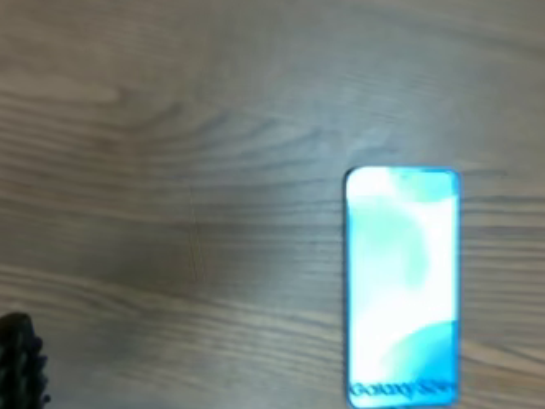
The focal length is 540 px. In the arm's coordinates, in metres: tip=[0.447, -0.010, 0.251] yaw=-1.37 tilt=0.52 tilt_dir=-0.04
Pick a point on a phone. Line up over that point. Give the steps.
Phone: pixel (401, 197)
Where the gripper would land: (238, 227)
Offset right in the image ≈ 0.105 m
Offset up in the image ≈ 0.020 m
Image right, in the arm's axes = (cos(yaw), sin(yaw)) = (cos(-1.37), sin(-1.37)) = (0.199, -0.980)
Image up, in the arm's axes = (-sin(yaw), cos(yaw)) = (0.980, 0.199)
Move = offset right · image right + offset up · image up = 0.105 · (0.199, -0.980) + 0.020 · (0.980, 0.199) = (0.040, -0.099) m
Goal = tip + move = (0.447, -0.010) + (0.040, -0.099) = (0.487, -0.109) m
Distance to move = √(0.040² + (-0.099)²) = 0.107 m
Lined up before moving (within 0.02 m)? 0.107 ≥ 0.02, so no
